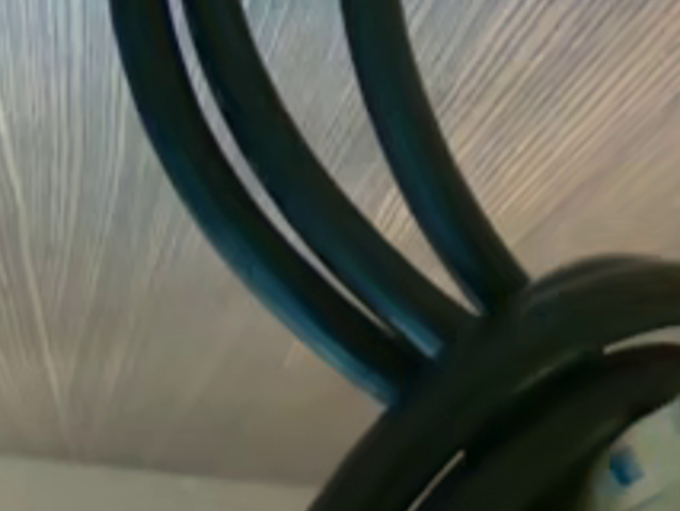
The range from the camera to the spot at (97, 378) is 22.9 in.
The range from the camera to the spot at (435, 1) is 9.3 in.
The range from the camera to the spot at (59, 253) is 15.7 in.
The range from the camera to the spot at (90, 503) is 33.8 in.
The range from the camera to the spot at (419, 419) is 3.3 in.
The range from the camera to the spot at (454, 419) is 3.3 in.
